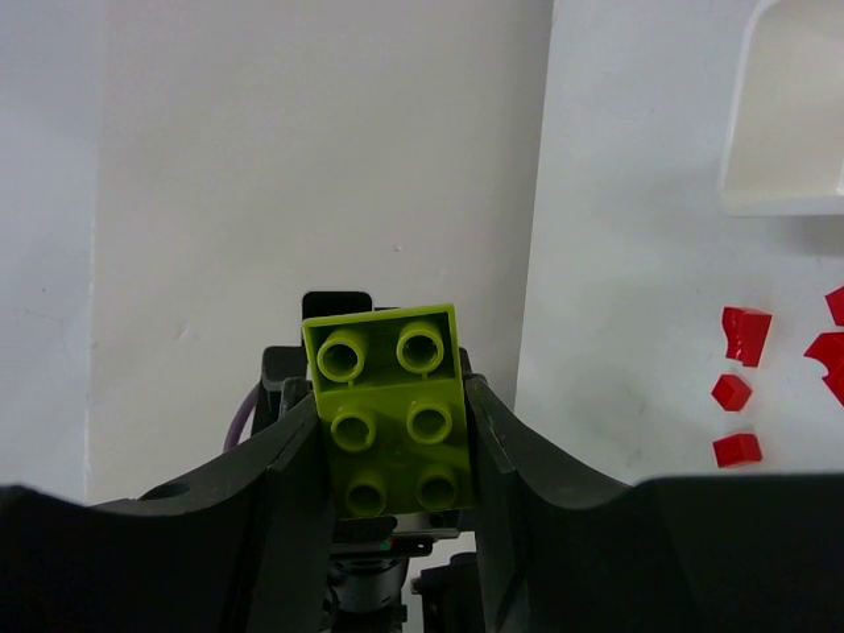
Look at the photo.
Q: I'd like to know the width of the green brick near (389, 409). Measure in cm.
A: ~3.1 centimetres
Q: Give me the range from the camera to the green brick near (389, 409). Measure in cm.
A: ~11.2 centimetres
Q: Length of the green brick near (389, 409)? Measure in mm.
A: ~45 millimetres
